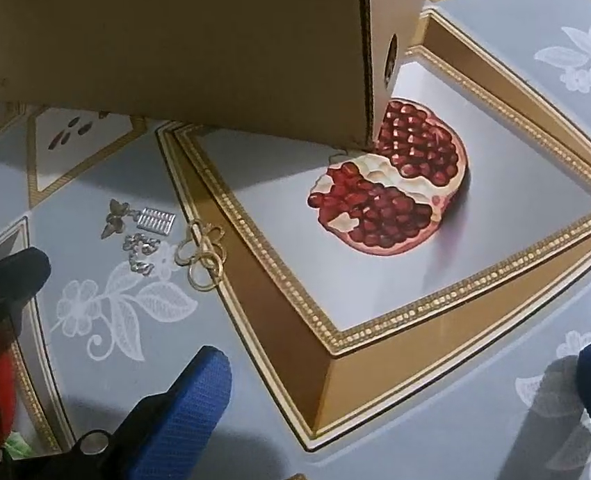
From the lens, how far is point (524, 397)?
0.324 ft

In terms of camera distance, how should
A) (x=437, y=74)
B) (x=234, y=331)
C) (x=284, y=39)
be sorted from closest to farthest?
(x=284, y=39) < (x=234, y=331) < (x=437, y=74)

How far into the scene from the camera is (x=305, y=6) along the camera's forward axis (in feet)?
0.306

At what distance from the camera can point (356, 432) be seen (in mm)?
107

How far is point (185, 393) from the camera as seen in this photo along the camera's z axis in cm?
9.2

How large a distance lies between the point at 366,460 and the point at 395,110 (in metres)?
0.118

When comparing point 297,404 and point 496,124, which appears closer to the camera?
point 297,404

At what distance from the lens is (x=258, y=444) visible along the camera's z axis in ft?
0.367

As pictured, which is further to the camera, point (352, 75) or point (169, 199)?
point (169, 199)

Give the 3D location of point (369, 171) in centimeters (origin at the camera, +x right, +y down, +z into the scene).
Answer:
(2.4, -2.3, 14.0)

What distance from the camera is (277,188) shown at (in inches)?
5.67

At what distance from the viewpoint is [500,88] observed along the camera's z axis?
14.0cm

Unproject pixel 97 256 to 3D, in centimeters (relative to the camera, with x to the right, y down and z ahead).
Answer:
(-7.5, 0.6, 14.9)

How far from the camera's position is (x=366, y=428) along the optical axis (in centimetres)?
10.7

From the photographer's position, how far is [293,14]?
0.097 meters

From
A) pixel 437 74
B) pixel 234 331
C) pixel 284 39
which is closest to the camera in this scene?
pixel 284 39

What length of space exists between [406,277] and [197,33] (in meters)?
0.095

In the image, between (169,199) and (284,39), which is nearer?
(284,39)

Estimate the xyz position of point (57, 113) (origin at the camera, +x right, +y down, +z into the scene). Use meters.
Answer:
(-0.128, -0.062, 0.192)

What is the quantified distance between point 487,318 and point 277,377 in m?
0.062

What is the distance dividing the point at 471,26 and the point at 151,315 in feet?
0.559

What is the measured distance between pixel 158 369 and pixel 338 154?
0.093 meters

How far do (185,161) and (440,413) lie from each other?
0.402 feet
